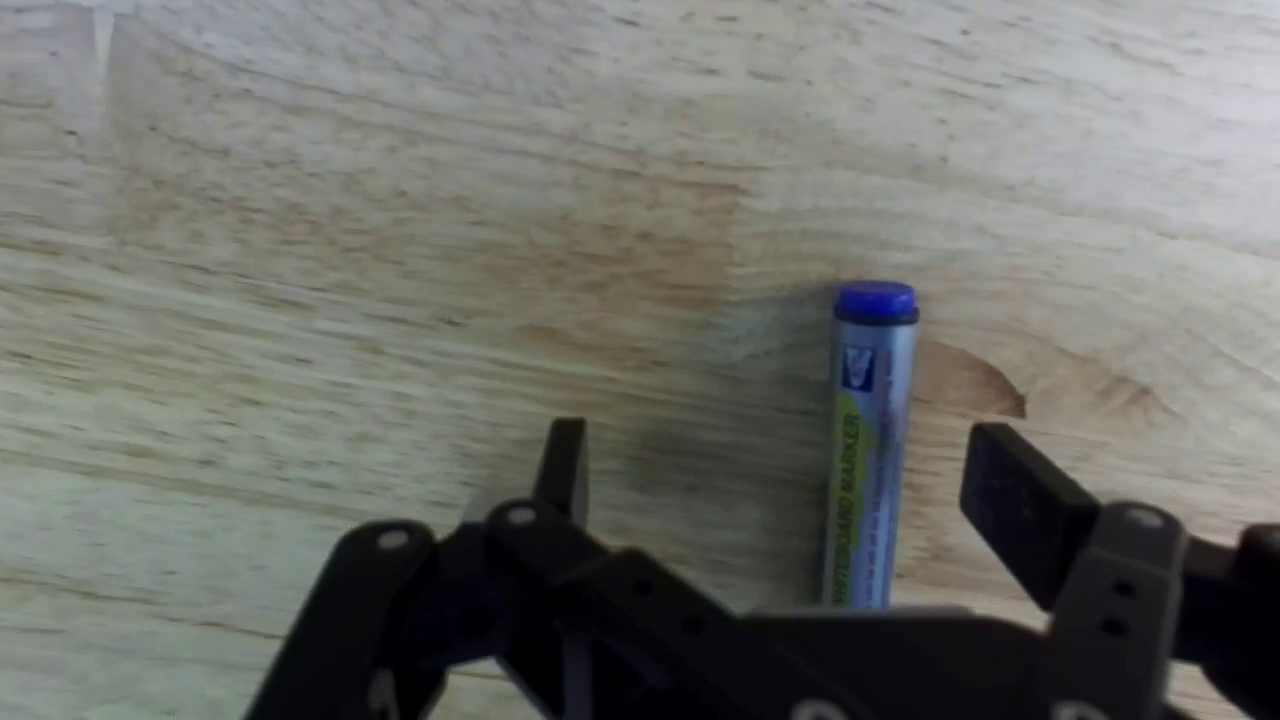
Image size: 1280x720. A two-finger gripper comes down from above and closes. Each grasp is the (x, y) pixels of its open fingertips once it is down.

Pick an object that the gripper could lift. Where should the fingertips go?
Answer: [[776, 445], [929, 442]]

